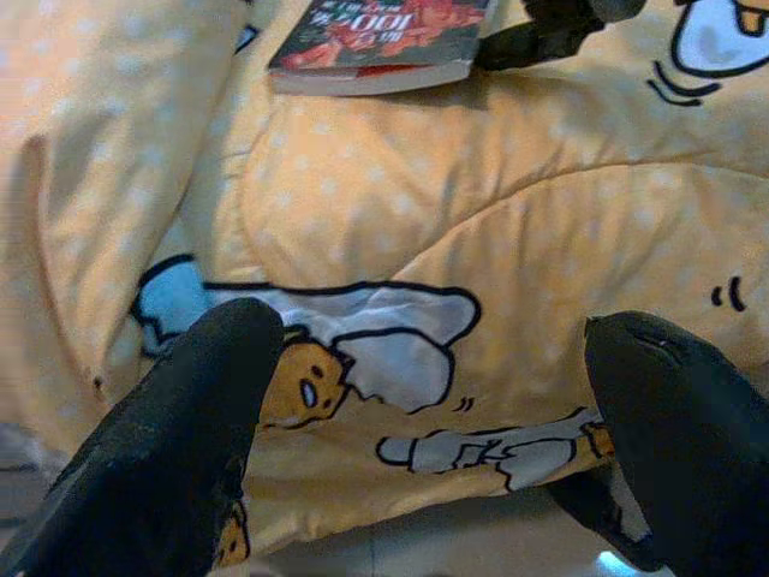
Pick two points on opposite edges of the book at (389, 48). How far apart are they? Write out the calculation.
Physical size ~ 14.0 cm
Opposite edges: (280, 48), (477, 48)
Apparent size = 477 - 280 = 197 px
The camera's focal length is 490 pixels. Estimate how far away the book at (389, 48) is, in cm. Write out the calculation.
Depth = focal length * physical size / apparent size = 490 * 14.0 / 197 = 34.8 cm
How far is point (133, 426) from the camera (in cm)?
6.1
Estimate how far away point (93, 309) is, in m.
0.270
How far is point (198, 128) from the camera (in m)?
0.306
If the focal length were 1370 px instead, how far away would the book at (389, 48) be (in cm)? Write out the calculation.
Depth = focal length * physical size / apparent size = 1370 * 14.0 / 197 = 97.4 cm
